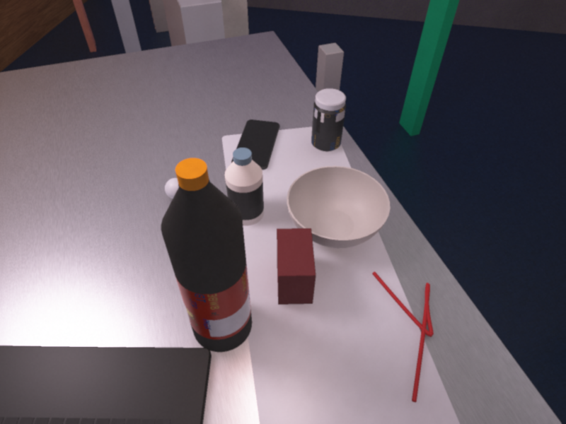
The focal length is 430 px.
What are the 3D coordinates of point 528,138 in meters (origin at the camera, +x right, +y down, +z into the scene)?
(1.404, -0.418, 2.450)

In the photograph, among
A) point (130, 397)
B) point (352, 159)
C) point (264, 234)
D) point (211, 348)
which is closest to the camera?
point (130, 397)

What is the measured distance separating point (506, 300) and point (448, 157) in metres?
0.890

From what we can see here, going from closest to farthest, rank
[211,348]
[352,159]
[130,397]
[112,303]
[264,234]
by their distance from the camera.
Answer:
[130,397], [211,348], [112,303], [264,234], [352,159]

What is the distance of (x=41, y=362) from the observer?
1.924 feet

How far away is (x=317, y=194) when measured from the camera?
794 millimetres

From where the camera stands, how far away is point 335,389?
57.7cm

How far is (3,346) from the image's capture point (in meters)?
0.602

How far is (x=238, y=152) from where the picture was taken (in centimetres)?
68.9

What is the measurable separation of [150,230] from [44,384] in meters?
0.287

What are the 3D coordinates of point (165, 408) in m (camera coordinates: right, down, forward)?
(-0.151, 0.251, 0.548)

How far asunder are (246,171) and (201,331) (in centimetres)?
26.0

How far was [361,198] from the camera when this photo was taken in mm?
782

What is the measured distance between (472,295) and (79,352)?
1574 mm

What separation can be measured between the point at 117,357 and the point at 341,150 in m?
0.583

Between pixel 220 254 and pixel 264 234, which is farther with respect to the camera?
pixel 264 234

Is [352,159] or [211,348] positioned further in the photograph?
[352,159]

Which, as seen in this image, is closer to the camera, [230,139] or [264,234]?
[264,234]

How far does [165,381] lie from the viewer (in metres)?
0.571

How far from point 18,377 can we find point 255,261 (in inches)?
14.42

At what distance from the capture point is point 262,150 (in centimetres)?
89.8

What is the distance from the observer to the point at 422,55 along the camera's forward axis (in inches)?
85.72

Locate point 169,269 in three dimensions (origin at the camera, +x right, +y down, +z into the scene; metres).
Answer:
(-0.187, 0.095, 0.706)
